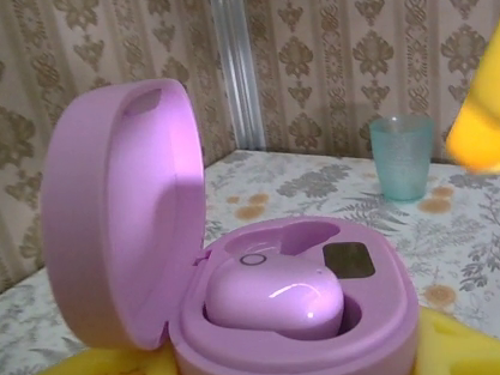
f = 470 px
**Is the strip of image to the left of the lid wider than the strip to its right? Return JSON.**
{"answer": "no"}

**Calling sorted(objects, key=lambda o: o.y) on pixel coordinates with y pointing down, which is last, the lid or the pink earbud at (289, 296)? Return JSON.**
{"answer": "the pink earbud"}

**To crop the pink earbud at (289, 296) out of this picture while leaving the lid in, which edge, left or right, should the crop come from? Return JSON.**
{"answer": "right"}

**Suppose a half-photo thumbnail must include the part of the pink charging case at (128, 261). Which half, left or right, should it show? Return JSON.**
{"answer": "left"}

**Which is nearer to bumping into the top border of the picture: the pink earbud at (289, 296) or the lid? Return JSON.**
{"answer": "the lid"}

